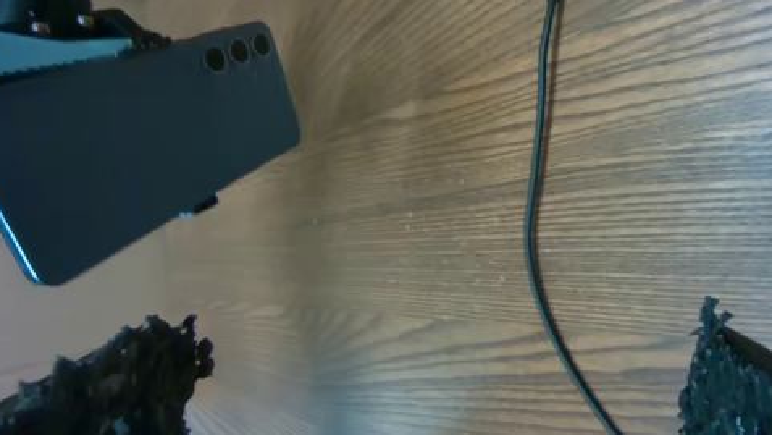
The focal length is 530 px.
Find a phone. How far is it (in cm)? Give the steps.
Location: (97, 146)
Endpoints: (93, 60), (172, 217)
Apparent size = √((172 - 93)² + (217 - 60)²) = 176 px
True size ≈ 7.4 cm
Depth = focal length × true size / apparent size = 530 × 7.4 / 176 = 22.3 cm
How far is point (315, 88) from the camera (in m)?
0.50
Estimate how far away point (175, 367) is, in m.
0.09
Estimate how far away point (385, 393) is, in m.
0.44
